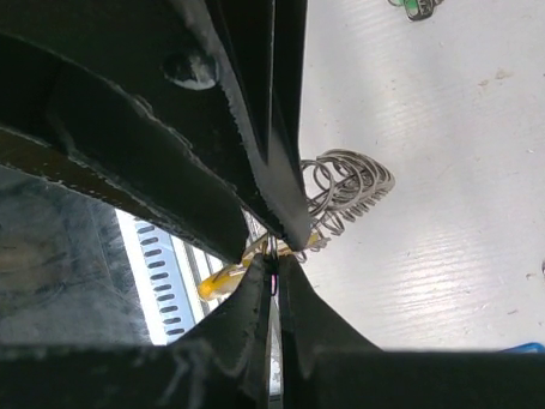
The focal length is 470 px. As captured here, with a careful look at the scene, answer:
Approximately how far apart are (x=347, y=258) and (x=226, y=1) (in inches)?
11.65

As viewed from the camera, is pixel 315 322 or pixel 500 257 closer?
pixel 315 322

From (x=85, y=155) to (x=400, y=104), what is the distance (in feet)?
0.982

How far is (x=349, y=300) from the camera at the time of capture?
1.231 ft

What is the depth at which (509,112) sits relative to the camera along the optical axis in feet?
1.087

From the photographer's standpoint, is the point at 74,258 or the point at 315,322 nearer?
the point at 315,322

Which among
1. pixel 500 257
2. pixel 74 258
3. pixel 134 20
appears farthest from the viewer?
pixel 74 258

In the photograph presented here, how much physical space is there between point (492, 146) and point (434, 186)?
5.0 centimetres

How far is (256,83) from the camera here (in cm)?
10.3

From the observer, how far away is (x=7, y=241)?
518mm

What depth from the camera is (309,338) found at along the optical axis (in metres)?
0.080

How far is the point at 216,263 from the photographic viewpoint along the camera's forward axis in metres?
0.406

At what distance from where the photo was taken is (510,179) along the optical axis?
1.098 ft

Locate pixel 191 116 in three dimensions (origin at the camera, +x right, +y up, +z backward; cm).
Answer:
(-1.4, 1.5, -8.2)

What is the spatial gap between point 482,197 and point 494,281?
64 mm

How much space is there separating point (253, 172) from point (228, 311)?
29 mm

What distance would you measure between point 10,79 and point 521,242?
34.7 cm

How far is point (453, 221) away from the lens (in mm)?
348

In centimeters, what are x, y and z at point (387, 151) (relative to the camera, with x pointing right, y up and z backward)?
(8.8, 4.0, -35.7)

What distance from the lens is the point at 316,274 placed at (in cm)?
38.1

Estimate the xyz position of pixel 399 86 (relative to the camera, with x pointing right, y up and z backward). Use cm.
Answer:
(9.6, 8.9, -35.0)

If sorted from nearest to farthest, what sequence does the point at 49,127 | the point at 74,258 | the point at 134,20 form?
the point at 134,20, the point at 49,127, the point at 74,258
